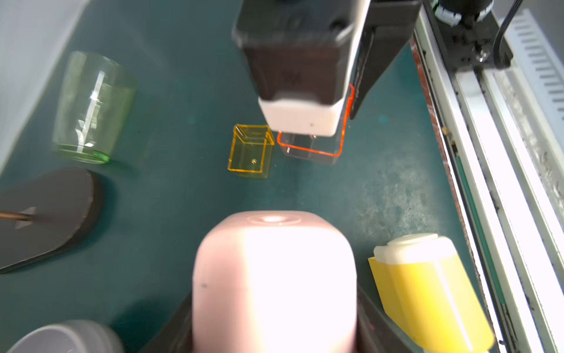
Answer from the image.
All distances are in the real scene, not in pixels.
> dist the point at (381, 324) to the point at (292, 248)? No need to be exact.
About 4 centimetres
> The point at (216, 183) is less than 20 centimetres from camera, true?
No
> Looking at this photo, what's the depth of the point at (425, 157)? No need to be exact.
About 23 centimetres
> Judge whether the point at (76, 74) lies more than 70 centimetres away from the camera.
No
> Tell me whether the point at (106, 226) is closer to the camera than the point at (381, 324).
No
